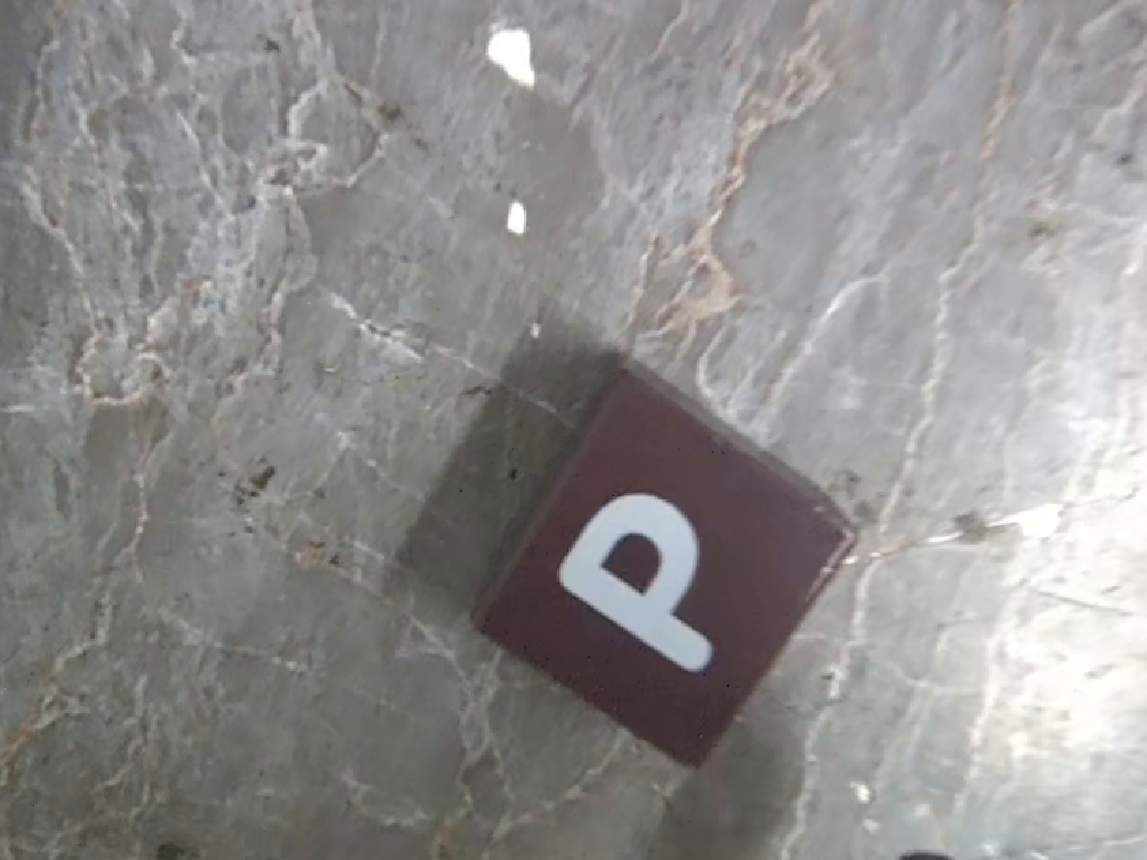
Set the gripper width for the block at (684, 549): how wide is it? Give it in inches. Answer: 1.1
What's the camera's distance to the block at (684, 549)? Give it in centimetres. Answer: 9.2
